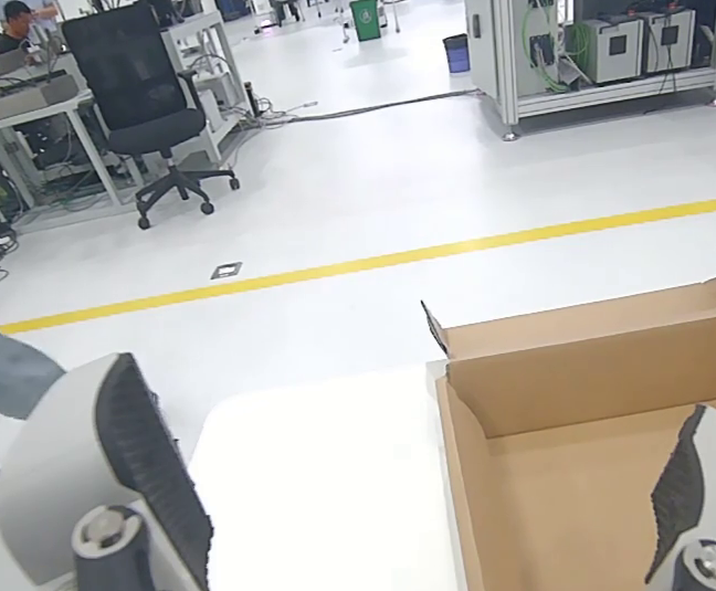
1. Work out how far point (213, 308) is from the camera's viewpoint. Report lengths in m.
approx. 2.14 m
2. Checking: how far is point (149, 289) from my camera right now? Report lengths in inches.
approx. 95 in
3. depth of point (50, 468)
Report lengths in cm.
approx. 9 cm
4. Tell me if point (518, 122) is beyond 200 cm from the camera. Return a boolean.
true
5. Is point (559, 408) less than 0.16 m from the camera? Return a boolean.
false
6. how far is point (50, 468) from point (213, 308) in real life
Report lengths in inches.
approx. 83 in
